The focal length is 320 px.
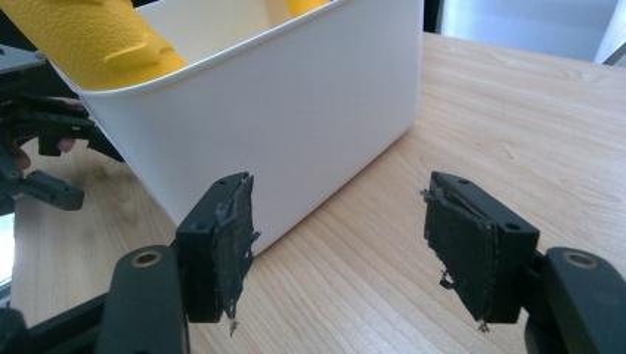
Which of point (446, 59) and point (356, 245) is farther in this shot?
point (446, 59)

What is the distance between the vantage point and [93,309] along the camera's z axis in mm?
61

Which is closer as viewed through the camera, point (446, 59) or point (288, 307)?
point (288, 307)

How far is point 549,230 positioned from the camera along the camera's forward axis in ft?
0.70

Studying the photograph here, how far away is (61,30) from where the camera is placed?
0.14 m

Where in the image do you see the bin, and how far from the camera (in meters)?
(296,111), 0.194 meters

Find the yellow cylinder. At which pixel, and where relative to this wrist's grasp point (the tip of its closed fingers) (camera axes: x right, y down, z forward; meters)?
[96,37], offset (-0.108, -0.070, 0.033)

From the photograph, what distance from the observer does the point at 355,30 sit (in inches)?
7.85

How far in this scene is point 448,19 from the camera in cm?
167.7

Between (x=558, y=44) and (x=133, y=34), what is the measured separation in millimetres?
1618

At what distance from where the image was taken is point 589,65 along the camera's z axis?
36.3 centimetres

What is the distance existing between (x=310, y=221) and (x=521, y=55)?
0.36 metres

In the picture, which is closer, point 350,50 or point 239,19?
point 350,50

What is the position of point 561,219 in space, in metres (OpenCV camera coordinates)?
(0.172, 0.029, 0.219)

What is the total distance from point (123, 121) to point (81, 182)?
0.876 feet

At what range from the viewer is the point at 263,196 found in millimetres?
208

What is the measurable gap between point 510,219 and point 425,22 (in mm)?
1877

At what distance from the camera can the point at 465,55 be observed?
43.1cm

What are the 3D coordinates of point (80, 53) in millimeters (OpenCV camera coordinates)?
(-107, -57, 147)
